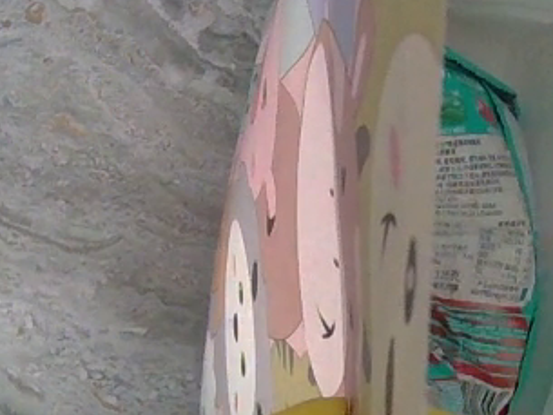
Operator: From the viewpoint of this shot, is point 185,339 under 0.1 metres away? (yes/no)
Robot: No.
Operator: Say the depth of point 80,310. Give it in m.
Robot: 0.30 metres.
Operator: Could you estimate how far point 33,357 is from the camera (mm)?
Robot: 294 millimetres.
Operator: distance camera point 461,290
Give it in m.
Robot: 0.23 metres.
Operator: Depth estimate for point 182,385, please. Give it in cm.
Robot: 30 centimetres.
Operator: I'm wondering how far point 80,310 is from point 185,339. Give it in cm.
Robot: 4 centimetres.
